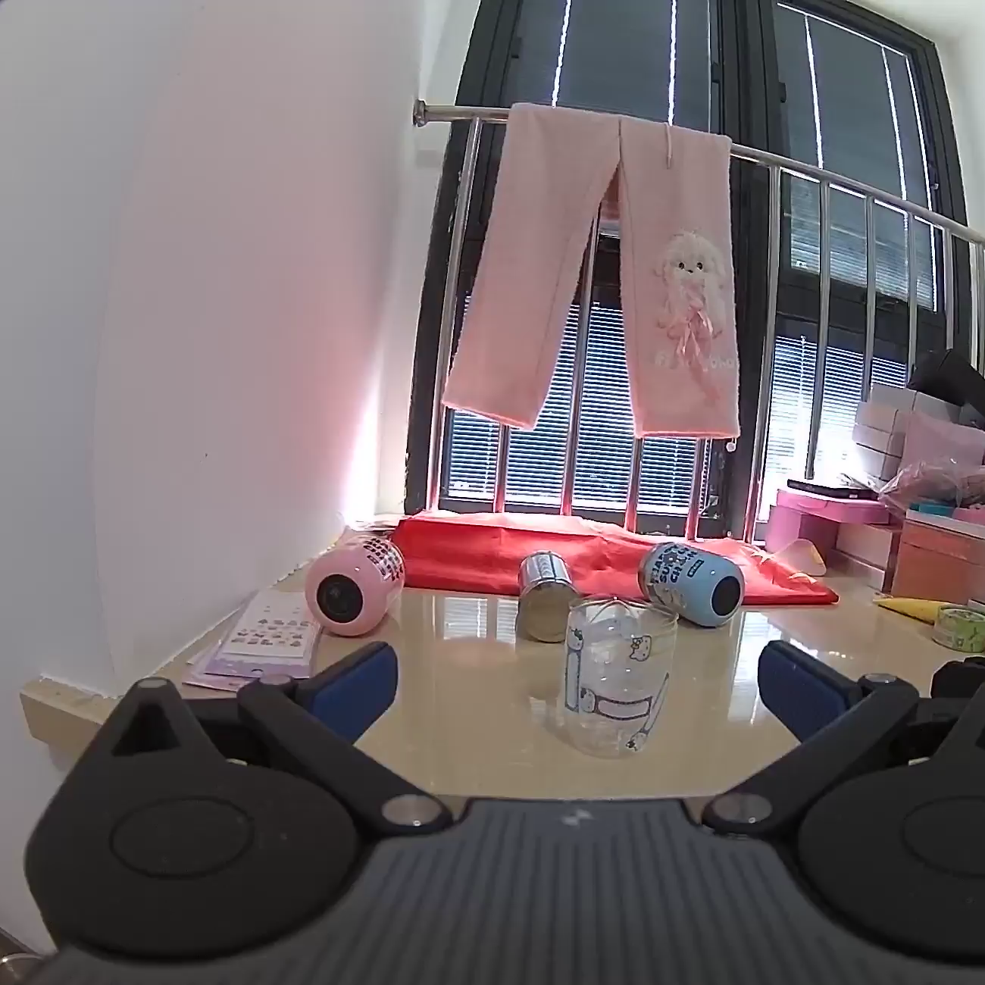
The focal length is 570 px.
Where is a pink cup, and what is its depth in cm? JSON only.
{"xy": [356, 580], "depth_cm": 48.0}
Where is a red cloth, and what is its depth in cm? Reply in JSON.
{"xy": [453, 551], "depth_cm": 80.2}
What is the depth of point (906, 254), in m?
1.170
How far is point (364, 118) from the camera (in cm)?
66.3
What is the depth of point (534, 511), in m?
1.149
